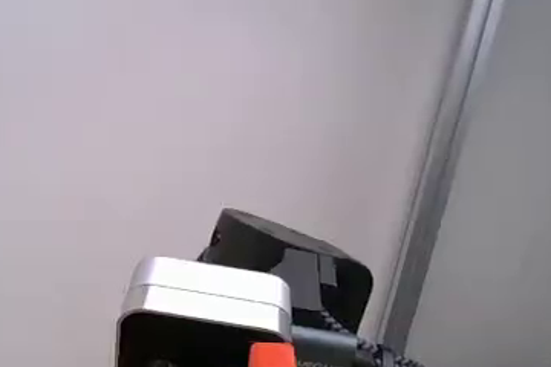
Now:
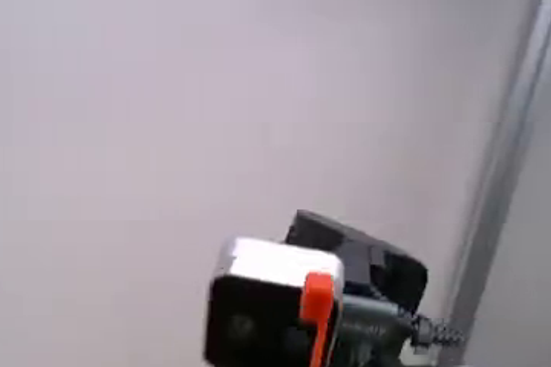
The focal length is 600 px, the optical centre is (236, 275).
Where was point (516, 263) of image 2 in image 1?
[455, 254]
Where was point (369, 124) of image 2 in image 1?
[308, 114]
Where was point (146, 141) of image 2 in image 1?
[76, 132]
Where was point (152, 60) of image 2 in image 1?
[81, 46]
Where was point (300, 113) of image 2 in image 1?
[238, 103]
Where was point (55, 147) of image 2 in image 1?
out of view
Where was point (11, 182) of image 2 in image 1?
out of view
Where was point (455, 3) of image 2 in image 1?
out of view
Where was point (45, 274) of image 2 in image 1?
out of view
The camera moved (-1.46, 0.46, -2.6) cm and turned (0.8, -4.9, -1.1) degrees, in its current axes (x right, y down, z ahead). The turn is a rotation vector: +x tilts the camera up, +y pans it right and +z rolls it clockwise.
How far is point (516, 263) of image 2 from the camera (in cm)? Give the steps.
In image 1: (455, 254)
Lens distortion: small
Corrected for the turn = (455, 254) rotated by (-0.8, 4.9, 1.1) degrees = (515, 267)
Disparity in y = 267 − 263 = 4 px, too small to triangulate
Estimated depth ≈ 92.6 cm
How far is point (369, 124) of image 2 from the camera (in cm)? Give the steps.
In image 1: (308, 114)
Lens distortion: small
Corrected for the turn = (308, 114) rotated by (-0.8, 4.9, 1.1) degrees = (363, 123)
Disparity in x = 363 − 369 = -6 px, too small to triangulate
Estimated depth ≈ 86.9 cm
